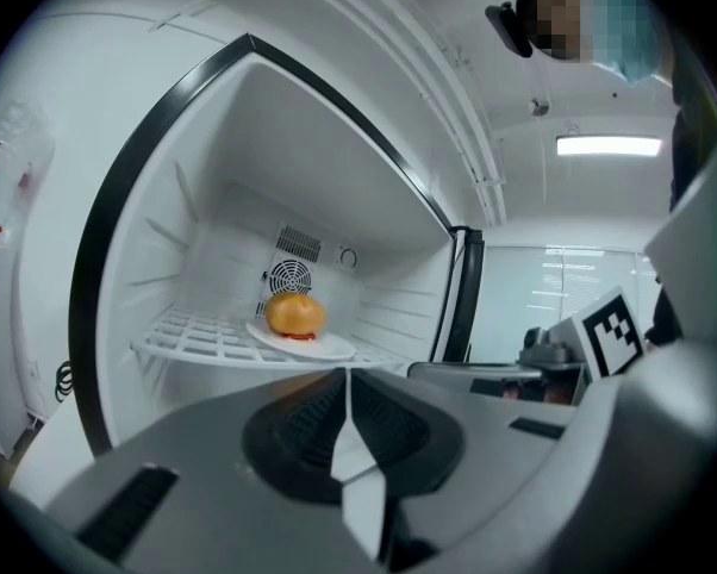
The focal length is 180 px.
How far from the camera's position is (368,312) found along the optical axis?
0.393 metres

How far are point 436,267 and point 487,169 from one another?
210.8 centimetres

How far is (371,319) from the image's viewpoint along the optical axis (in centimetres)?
38.5

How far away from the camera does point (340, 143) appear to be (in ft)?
0.500

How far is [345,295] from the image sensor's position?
41.5cm

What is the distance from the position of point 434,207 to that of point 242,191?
1.005ft

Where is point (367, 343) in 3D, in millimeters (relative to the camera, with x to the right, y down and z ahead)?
(19, 121, 373)

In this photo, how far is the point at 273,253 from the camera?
29.2 cm

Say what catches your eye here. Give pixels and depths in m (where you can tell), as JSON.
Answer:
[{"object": "fridge", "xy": [198, 251], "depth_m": 0.209}, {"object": "plate", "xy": [330, 347]}, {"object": "bun", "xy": [294, 313], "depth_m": 0.213}]

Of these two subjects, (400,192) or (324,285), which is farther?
(324,285)

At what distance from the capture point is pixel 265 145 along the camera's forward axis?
15.7 centimetres

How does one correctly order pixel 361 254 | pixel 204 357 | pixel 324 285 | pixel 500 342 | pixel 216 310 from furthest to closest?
1. pixel 500 342
2. pixel 361 254
3. pixel 324 285
4. pixel 216 310
5. pixel 204 357

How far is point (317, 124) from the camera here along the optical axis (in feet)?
0.430

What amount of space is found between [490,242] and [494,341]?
141.4cm

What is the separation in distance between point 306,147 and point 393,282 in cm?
28.3

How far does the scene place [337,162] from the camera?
0.180m

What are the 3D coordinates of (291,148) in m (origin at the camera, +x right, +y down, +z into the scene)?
(-0.074, -0.156, 0.162)

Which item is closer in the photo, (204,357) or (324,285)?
(204,357)
